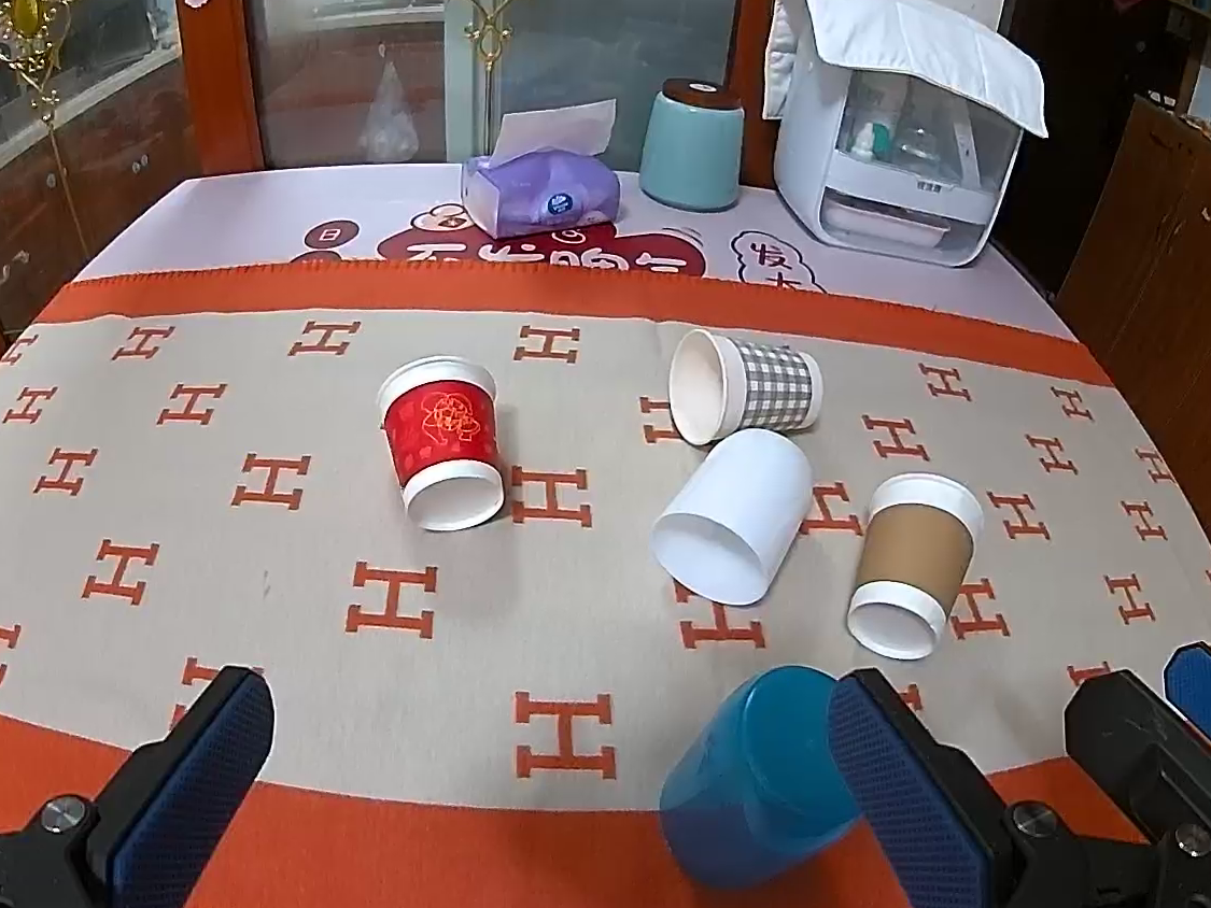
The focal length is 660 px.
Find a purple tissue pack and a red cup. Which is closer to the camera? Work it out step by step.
Purple tissue pack: at (541, 189), depth ≈ 59.5 cm
Red cup: at (441, 442), depth ≈ 34.5 cm
Comparison: 34.5 < 59.5
Closer: red cup
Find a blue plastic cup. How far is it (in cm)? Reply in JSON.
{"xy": [751, 781], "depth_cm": 19.2}
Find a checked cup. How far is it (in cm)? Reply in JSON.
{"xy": [746, 399], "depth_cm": 39.0}
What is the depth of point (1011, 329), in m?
0.585
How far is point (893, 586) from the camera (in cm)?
29.9
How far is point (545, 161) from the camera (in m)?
0.594
